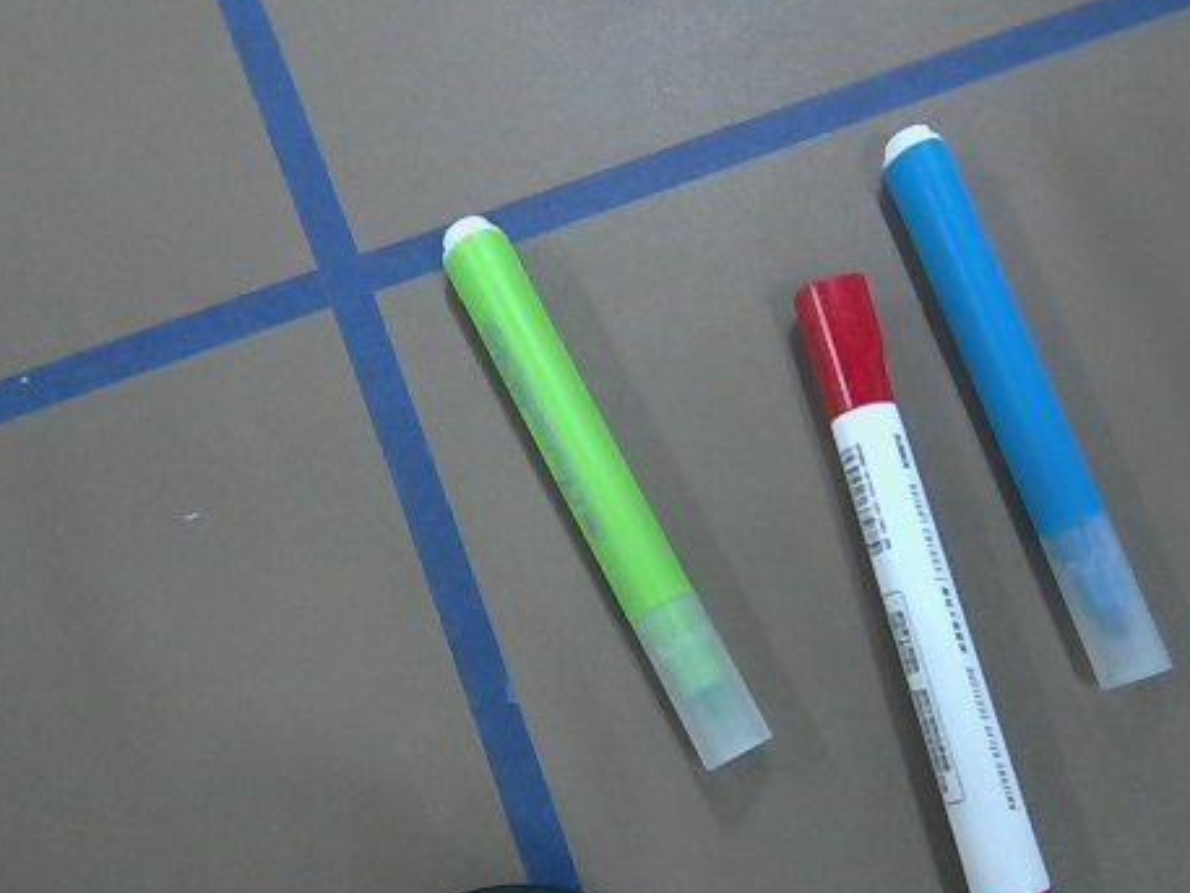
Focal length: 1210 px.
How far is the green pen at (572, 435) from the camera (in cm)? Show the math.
True size ≈ 13.2 cm
Edge pixels: (459, 221), (739, 753)
Size in pixels = √((739 - 459)² + (753 - 221)²) = 601 px
Distance from the camera = focal length · true size / size in pixels = 1210 · 13.2 / 601 = 26.6 cm
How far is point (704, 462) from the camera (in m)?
0.271
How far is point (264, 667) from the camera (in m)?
0.260
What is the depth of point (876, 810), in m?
0.254
